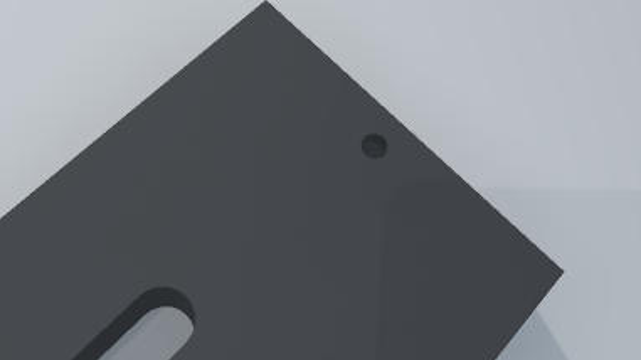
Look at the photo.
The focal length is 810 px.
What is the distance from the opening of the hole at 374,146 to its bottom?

Approx. 0.6 cm.

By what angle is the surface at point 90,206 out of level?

Approx. 0 degrees.

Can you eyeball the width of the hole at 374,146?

Approx. 0.8 cm.

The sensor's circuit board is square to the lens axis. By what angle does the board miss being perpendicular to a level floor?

Approx. 70 degrees.

